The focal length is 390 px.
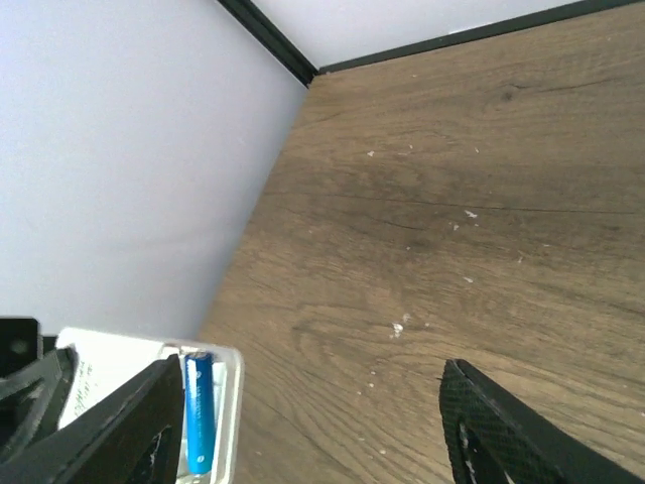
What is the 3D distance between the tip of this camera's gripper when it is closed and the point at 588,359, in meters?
0.28

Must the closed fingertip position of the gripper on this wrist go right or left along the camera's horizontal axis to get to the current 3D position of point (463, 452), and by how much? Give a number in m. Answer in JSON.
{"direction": "right", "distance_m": 0.028}

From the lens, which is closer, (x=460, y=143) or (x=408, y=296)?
(x=408, y=296)

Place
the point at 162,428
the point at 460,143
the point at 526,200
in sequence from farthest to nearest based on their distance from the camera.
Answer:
the point at 460,143 → the point at 526,200 → the point at 162,428

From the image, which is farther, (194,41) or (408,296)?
(194,41)

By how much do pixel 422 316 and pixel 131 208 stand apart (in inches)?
18.30

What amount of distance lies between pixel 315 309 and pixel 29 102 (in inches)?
17.89

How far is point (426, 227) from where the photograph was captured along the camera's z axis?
17.04 inches

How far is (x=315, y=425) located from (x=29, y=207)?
0.47m

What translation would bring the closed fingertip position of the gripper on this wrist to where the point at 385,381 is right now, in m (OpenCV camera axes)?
(0.063, 0.105, 0.297)

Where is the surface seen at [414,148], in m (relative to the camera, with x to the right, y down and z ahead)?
(0.117, -0.116, 0.490)

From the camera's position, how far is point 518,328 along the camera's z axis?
332mm

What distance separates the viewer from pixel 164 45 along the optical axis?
59.8 cm

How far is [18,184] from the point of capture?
508 mm

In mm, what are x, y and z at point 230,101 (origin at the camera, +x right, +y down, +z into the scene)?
(-157, -245, 682)

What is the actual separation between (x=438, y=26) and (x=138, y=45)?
0.44 meters

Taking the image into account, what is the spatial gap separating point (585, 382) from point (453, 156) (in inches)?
10.24

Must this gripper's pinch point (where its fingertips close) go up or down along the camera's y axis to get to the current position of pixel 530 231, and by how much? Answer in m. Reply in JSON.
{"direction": "up", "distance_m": 0.044}

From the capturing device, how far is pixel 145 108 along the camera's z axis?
0.59 metres

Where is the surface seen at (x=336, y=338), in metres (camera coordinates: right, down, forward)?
(0.018, 0.111, 0.453)

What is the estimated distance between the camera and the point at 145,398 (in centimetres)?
7.5

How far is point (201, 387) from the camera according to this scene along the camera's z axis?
0.14 meters

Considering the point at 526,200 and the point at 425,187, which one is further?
the point at 425,187

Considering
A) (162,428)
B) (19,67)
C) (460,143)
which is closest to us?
(162,428)

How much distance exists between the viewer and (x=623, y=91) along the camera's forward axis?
13.89 inches

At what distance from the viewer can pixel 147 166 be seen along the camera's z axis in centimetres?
61.0

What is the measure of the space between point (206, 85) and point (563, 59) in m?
0.51
